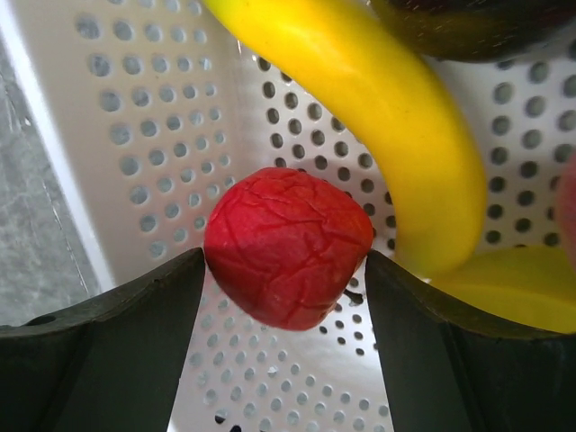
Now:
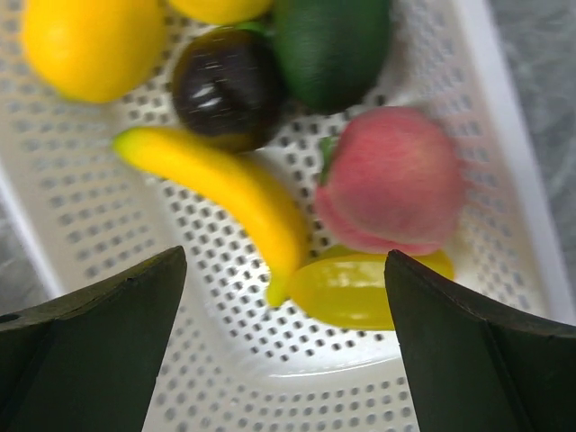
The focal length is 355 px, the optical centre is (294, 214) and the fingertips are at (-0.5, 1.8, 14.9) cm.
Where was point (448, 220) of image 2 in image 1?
out of view
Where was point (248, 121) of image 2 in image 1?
out of view
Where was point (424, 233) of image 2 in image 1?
out of view
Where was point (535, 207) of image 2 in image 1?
out of view
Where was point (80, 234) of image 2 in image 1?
[129, 130]
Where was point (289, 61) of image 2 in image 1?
out of view
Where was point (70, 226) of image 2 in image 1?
[117, 114]
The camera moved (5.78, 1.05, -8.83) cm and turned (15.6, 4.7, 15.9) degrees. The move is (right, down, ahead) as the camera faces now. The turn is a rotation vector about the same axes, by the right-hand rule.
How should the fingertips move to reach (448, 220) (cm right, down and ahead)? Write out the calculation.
Same point in image 1: out of view, so can't triangulate
Estimated depth: about 16.6 cm
Right of the camera = (x - centre x) * depth / focal length = (448 - 294) * 16.6 / 355 = 7.2 cm
Down from the camera = (y - centre y) * depth / focal length = (220 - 214) * 16.6 / 355 = 0.3 cm
Offset = (right, down, depth) - fingertips = (7.2, 0.3, 16.6) - (-0.5, 1.8, 14.9) = (7.7, -1.5, 1.7) cm
Between the fingers? no
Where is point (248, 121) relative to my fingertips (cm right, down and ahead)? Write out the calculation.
Same point in image 1: out of view, so can't triangulate
Estimated depth: about 18.2 cm
Right of the camera = (x - centre x) * depth / focal length = (248 - 294) * 18.2 / 355 = -2.4 cm
Down from the camera = (y - centre y) * depth / focal length = (121 - 214) * 18.2 / 355 = -4.8 cm
Offset = (right, down, depth) - fingertips = (-2.4, -4.8, 18.2) - (-0.5, 1.8, 14.9) = (-1.9, -6.6, 3.3) cm
Between the fingers? no
